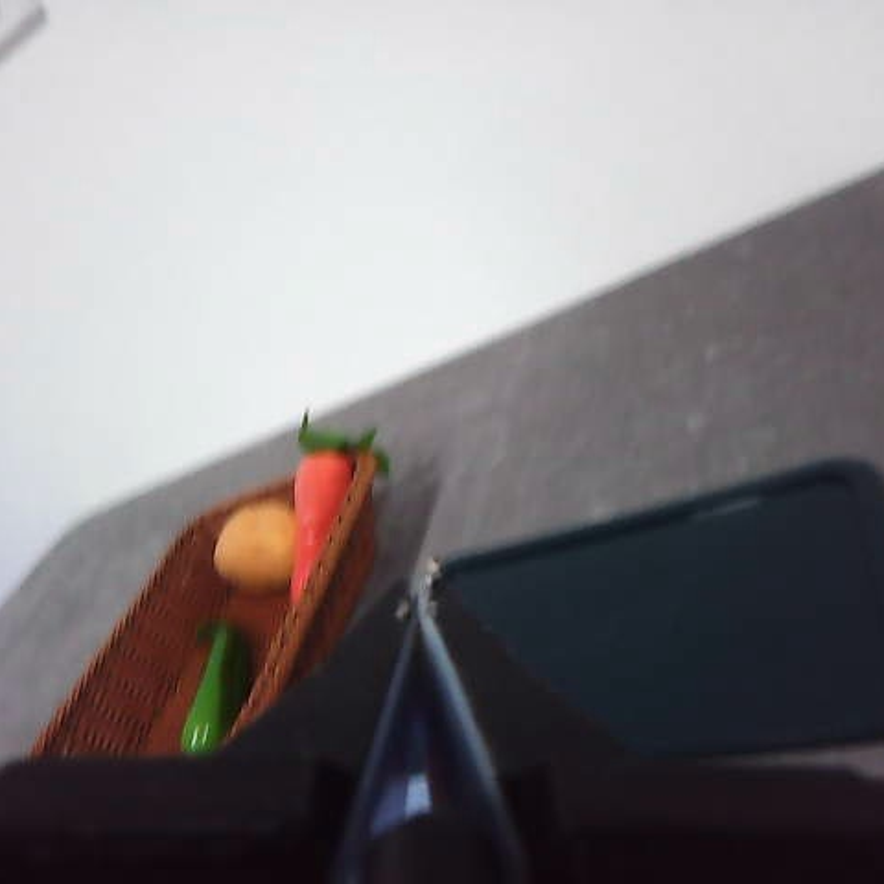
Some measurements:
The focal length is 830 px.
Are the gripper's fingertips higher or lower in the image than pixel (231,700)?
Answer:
Higher
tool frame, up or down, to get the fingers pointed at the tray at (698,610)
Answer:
Down
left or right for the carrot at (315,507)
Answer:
Left
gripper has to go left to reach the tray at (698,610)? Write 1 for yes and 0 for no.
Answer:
0
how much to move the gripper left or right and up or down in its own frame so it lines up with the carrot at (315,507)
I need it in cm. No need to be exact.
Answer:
7 centimeters left and 17 centimeters down
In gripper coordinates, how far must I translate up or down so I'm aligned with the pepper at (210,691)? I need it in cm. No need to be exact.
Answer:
24 centimeters down
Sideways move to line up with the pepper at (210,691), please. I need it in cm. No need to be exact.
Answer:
12 centimeters left
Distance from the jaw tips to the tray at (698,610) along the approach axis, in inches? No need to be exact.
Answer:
9 inches
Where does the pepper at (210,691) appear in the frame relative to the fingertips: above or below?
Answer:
Below
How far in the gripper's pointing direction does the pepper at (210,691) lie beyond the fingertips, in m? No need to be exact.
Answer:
0.29 meters
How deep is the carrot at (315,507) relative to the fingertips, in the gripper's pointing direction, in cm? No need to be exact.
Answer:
39 centimeters
